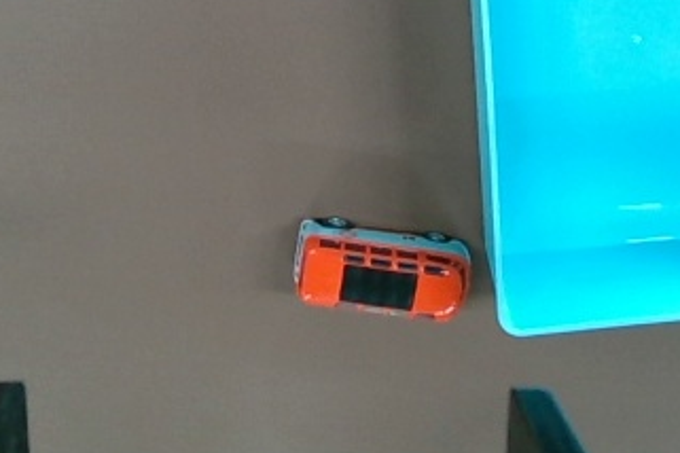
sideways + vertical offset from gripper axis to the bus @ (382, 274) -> right 5.0 cm / down 9.7 cm
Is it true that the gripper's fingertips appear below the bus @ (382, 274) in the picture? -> yes
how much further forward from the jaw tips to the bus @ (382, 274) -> 37.7 cm
